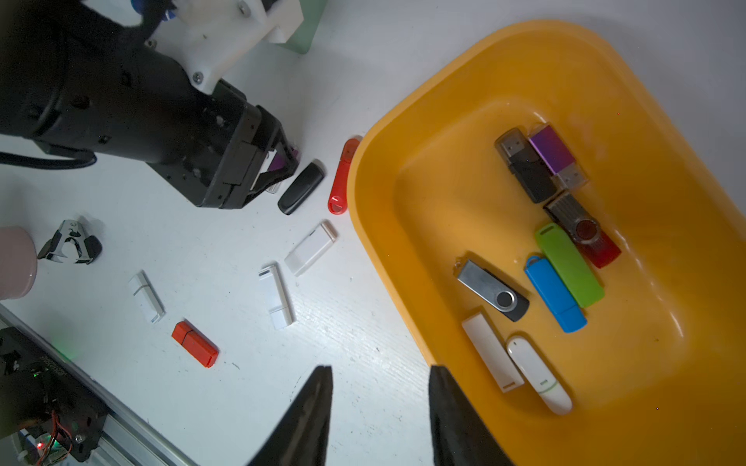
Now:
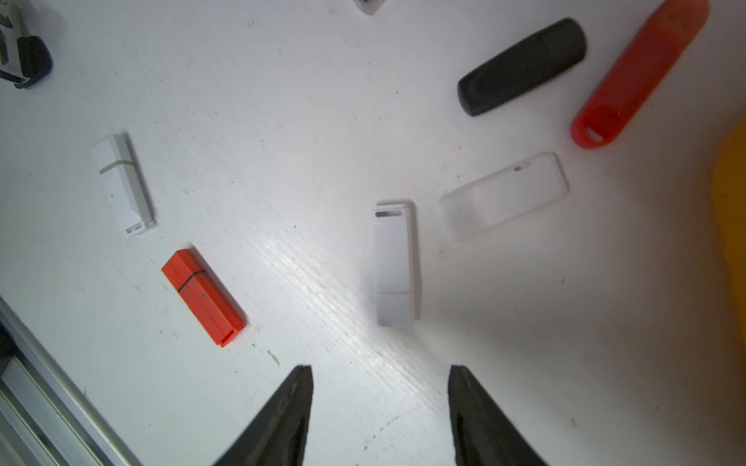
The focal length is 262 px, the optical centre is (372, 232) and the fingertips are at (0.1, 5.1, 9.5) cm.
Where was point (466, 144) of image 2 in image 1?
[292, 227]
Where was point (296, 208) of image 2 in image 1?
[227, 283]
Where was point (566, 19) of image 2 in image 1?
[312, 162]
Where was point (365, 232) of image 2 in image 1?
[257, 284]
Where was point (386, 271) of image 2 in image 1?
[269, 301]
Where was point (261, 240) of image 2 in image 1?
[216, 305]
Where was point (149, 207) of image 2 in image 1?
[160, 305]
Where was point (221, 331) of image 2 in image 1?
[206, 359]
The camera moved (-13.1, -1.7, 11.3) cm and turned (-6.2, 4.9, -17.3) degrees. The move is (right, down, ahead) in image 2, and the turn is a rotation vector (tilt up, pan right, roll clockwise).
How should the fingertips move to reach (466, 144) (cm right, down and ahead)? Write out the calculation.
In image 1: (292, 227)
Lens distortion: small
Without the rotation = (292, 227) rotated by (6.2, -4.9, 17.3) degrees = (276, 170)
Parallax in x = 276 - 466 = -190 px
Pixels from centre = 276 - 372 = -96 px
Depth = (focal length * move right - pixels from centre * move ahead) / parallax = (262 * (-13.1) - (-96) * 11.3) / (-190) = (-3432.2 - (-1084.8)) / (-190) = -2347.4 / (-190) = 12.4 cm
Right of the camera ~ 4.4 cm
Down from the camera ~ -3.9 cm
From the fingertips = (right, down, depth) - fingertips = (4.4, -3.9, 12.4) - (0.1, 5.1, 9.5) = (4.3, -9.0, 2.9) cm
Between the fingers? no
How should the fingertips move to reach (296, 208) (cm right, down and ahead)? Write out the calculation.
In image 1: (227, 283)
Lens distortion: small
Without the rotation = (227, 283) rotated by (6.2, -4.9, 17.3) degrees = (193, 206)
Parallax in x = 193 - 296 = -103 px
Pixels from centre = 193 - 372 = -179 px
Depth = (focal length * move right - pixels from centre * move ahead) / parallax = (262 * (-13.1) - (-179) * 11.3) / (-103) = (-3432.2 - (-2022.7)) / (-103) = -1409.5 / (-103) = 13.7 cm
Right of the camera ~ -4.0 cm
Down from the camera ~ -1.1 cm
From the fingertips = (right, down, depth) - fingertips = (-4.0, -1.1, 13.7) - (0.1, 5.1, 9.5) = (-4.1, -6.2, 4.2) cm
Between the fingers? no
